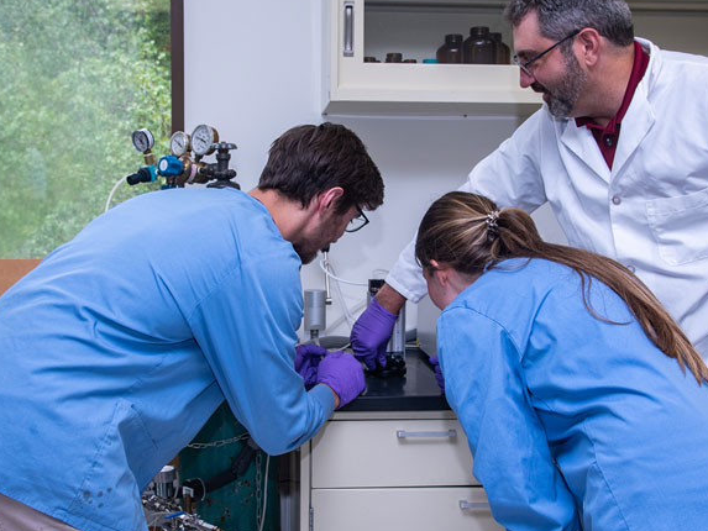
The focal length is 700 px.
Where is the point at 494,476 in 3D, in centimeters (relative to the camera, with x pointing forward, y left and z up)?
(103, -21, -31)

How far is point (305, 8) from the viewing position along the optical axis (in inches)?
81.1

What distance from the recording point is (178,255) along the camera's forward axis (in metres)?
1.03

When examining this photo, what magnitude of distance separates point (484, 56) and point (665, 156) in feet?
2.20

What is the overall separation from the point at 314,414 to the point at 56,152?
4.14 ft

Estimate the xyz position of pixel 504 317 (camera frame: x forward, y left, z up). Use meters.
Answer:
(1.05, -0.22, -0.08)

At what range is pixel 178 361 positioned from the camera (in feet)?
3.45

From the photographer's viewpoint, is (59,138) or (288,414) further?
(59,138)

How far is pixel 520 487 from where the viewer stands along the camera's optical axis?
101cm

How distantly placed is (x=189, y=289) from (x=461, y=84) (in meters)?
1.04

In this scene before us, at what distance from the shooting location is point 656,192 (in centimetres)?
131

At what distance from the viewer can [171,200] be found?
1138 millimetres

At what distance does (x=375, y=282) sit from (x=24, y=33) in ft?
4.06

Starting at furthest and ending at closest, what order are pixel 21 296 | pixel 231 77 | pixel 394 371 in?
1. pixel 231 77
2. pixel 394 371
3. pixel 21 296

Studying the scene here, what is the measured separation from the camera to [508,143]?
65.0 inches

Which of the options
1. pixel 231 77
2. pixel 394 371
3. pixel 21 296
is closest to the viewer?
pixel 21 296

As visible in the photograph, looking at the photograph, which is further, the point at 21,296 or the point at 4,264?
the point at 4,264

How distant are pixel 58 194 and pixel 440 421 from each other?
4.27ft

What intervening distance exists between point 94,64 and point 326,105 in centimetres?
71

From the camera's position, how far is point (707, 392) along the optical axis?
3.38ft

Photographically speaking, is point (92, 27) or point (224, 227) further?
point (92, 27)

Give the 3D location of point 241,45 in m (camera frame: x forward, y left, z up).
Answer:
(2.05, 0.33, 0.64)

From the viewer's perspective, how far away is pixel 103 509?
92 cm
